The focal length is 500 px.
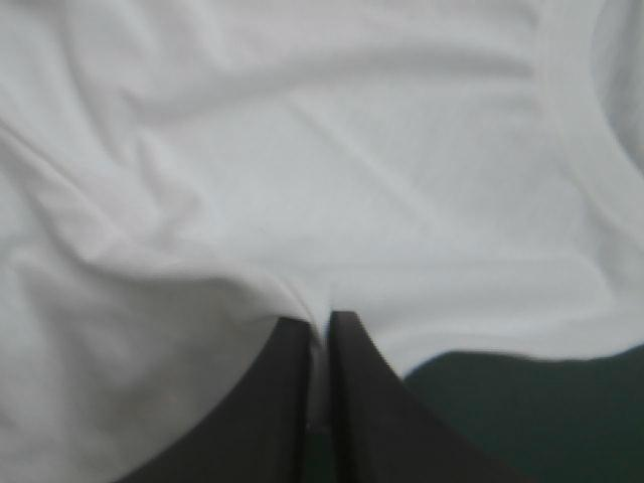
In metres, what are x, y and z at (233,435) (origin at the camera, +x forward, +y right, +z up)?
(0.069, -0.012, -0.030)

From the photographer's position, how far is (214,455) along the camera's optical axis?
0.209 ft

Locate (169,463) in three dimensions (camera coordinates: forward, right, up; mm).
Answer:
(62, -18, -30)

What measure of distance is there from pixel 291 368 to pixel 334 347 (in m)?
0.014

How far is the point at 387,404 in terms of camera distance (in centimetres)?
7.8

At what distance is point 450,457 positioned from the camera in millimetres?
63

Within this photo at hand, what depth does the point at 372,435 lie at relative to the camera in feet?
0.226

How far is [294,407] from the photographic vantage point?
8.0 centimetres

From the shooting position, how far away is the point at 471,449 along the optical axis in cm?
6.6

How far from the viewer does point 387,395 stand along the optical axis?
8.1 centimetres

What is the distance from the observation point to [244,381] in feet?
0.279

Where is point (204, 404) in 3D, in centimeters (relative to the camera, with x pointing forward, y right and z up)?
(13.9, -3.2, -5.2)

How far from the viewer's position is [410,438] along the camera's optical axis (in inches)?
2.69
